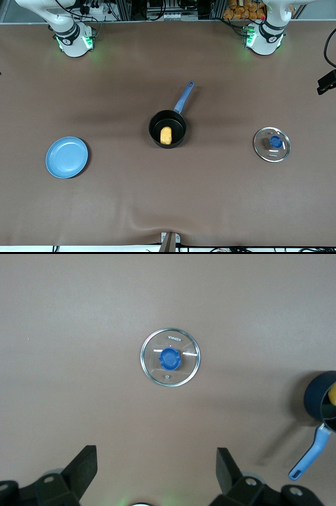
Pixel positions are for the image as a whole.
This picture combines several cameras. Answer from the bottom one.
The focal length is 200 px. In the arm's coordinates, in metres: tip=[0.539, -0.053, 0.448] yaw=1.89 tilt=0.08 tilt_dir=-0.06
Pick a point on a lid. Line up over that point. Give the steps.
Lid: at (170, 357)
Going straight down, the gripper lands at: (170, 378)
Offset right in the picture: about 0.003 m
Offset up in the picture: about 0.064 m
Picture right, in the arm's axes = (cos(yaw), sin(yaw)) = (cos(1.89), sin(1.89)) = (-0.314, 0.949)
Picture up, in the arm's axes = (-sin(yaw), cos(yaw)) = (-0.949, -0.314)
Move = offset right * picture right + offset up * picture up = 0.003 * (-0.314, 0.949) + 0.064 * (-0.949, -0.314) = (-0.062, -0.017) m
Goal = tip + move = (0.539, -0.053) + (-0.062, -0.017) = (0.477, -0.070) m
Distance to move = sqrt((-0.062)^2 + (-0.017)^2) = 0.064 m
Lined up already (within 0.02 m)? 0.064 >= 0.02, so no
